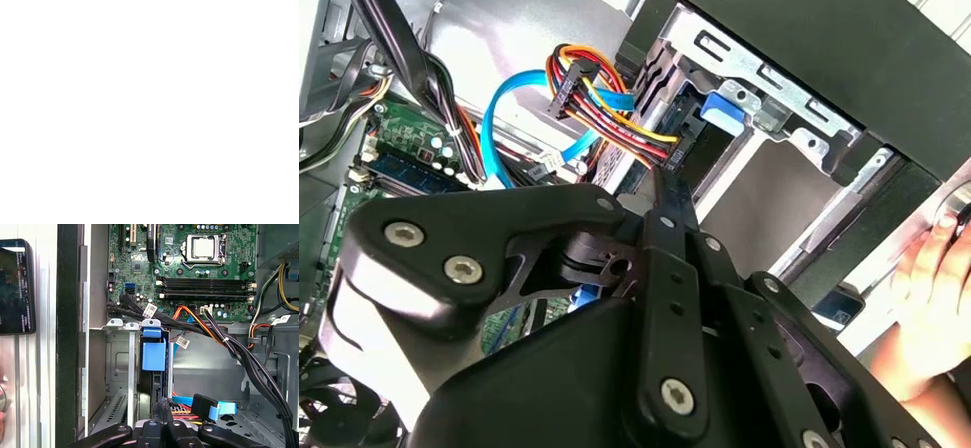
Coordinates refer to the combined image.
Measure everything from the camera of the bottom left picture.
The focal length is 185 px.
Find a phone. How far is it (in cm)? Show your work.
Position in the image: (16, 287)
Edge pixels: (17, 239), (17, 334)
Apparent span = 334 - 239 = 95 px
Real span ~ 16.5 cm
Depth = focal length * real span / apparent span = 185 * 16.5 / 95 = 32.1 cm
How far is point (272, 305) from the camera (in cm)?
31.5
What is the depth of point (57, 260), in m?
0.156
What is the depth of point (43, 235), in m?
0.328
